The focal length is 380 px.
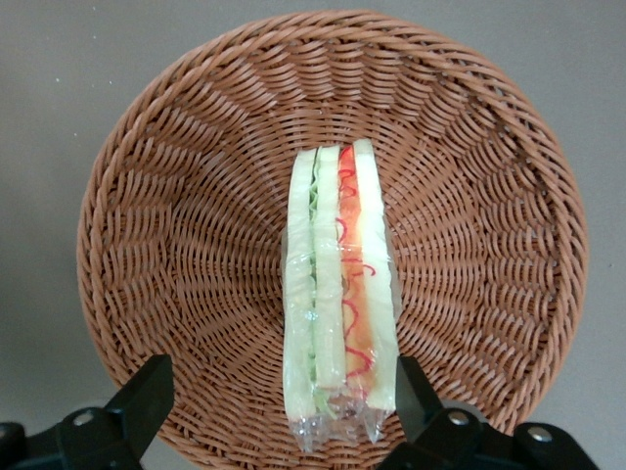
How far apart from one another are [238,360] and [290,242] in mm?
125

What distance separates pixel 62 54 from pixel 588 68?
1.146 ft

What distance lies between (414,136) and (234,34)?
12.3cm

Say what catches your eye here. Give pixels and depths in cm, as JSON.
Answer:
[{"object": "sandwich", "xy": [337, 284], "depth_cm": 17.6}]

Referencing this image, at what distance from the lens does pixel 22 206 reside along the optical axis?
0.27 meters

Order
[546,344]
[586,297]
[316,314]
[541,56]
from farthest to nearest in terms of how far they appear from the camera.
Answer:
[586,297] > [541,56] > [546,344] > [316,314]

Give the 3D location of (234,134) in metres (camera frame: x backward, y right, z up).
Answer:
(-0.248, -0.053, 0.069)

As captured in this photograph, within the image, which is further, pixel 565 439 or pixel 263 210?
pixel 263 210

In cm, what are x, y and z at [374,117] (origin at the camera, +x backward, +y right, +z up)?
(-24.3, 3.8, 7.9)

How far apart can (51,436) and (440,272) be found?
0.23 m

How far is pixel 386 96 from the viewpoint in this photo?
0.23 metres

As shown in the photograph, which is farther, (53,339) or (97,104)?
(53,339)

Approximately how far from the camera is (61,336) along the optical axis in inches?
11.37

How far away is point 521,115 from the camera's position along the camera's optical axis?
19.6cm

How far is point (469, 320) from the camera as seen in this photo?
26.1 cm

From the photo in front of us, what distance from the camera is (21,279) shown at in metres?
0.28

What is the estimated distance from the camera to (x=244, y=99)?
22.8cm

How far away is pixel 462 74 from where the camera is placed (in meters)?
0.19
